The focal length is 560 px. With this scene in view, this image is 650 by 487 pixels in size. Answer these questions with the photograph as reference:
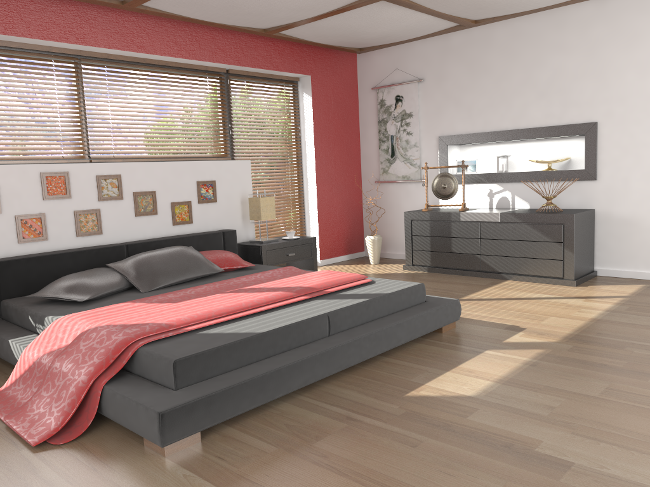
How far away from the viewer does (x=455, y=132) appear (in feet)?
19.4

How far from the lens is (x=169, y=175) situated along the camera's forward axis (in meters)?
4.81

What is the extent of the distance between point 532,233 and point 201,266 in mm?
2830

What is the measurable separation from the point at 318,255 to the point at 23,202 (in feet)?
10.5

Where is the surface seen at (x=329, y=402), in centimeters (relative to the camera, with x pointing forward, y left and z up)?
(256, -2, -72)

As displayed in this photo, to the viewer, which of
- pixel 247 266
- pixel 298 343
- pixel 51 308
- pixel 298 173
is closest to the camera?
pixel 298 343

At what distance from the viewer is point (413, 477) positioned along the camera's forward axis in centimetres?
190

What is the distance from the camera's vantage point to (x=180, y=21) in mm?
4927

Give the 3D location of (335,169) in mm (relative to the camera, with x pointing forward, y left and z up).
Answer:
(6486, -121, 852)

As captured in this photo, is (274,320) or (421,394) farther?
(274,320)

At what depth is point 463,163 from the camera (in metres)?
5.56

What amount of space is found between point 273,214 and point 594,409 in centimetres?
349

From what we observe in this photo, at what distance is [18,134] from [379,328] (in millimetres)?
3078

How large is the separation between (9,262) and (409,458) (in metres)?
3.03

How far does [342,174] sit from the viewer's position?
6.58 metres

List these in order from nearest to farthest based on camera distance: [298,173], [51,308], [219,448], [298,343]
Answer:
[219,448] < [298,343] < [51,308] < [298,173]

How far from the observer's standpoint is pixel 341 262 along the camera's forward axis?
6572 millimetres

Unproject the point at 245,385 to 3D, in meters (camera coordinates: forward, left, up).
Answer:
(2.36, 0.33, -0.60)

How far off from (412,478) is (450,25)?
4584 mm

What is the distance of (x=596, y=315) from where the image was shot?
3784 mm

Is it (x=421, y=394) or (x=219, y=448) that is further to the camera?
(x=421, y=394)

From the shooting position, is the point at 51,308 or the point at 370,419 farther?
the point at 51,308

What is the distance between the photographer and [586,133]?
5006 millimetres
